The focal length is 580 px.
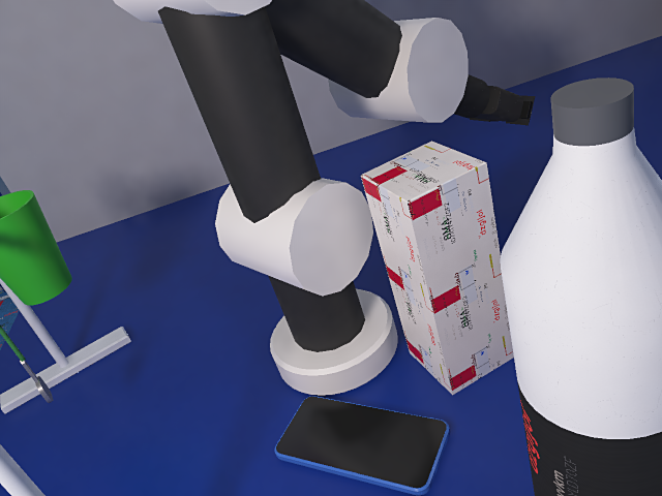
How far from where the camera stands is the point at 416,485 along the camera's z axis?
450 millimetres

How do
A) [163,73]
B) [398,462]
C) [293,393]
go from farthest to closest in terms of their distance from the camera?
[163,73] → [293,393] → [398,462]

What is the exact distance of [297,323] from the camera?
55.7 centimetres

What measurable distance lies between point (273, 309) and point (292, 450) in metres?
0.23

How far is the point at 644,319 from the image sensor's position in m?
0.23

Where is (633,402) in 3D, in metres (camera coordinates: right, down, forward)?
(0.136, 0.069, 0.260)

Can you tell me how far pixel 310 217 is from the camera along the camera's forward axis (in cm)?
47.5

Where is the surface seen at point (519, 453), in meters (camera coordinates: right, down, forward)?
(0.149, 0.162, 0.457)

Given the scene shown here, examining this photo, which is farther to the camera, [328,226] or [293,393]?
[293,393]

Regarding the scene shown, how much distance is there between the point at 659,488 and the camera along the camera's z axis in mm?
294

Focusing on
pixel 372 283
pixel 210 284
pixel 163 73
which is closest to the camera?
pixel 372 283

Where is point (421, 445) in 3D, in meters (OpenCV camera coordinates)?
(0.075, 0.163, 0.478)

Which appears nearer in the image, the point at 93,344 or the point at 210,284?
the point at 93,344

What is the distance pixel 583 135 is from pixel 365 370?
0.37 m

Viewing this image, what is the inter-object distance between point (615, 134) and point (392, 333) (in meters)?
0.38

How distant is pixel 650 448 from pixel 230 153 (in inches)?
13.51

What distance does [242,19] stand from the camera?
16.16 inches

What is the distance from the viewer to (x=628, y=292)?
0.764 feet

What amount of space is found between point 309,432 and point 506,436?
17.0 centimetres

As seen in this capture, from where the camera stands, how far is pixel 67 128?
0.98m

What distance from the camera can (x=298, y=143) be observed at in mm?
471

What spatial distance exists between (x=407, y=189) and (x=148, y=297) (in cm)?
50.9

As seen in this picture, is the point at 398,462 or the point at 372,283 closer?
the point at 398,462
